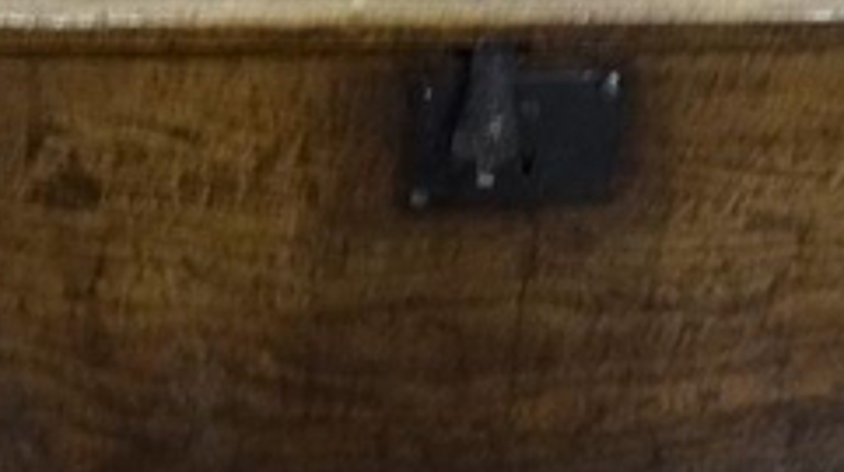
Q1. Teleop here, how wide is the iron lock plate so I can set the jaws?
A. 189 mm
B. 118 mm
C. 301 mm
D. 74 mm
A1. B.

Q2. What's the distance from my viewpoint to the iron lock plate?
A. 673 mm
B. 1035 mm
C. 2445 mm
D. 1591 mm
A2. B.

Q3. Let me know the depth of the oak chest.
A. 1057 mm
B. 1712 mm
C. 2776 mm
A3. A.

